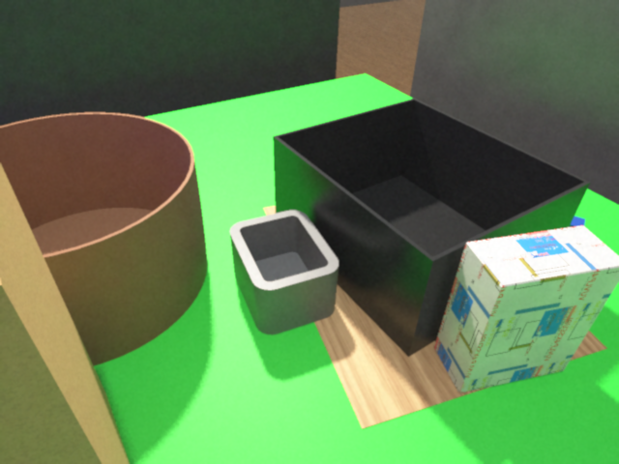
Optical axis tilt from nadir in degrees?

52°

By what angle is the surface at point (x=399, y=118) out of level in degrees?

90°

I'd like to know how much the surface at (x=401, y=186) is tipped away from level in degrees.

0°

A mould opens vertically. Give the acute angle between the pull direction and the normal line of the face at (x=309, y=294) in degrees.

90°

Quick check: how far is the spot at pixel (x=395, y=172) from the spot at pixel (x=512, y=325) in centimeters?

27.9 cm

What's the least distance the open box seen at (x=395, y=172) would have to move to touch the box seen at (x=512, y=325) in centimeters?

0.5 cm

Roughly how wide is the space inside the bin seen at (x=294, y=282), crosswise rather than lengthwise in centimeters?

5.1 cm

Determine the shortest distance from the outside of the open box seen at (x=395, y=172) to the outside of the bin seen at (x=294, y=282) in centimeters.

0.4 cm

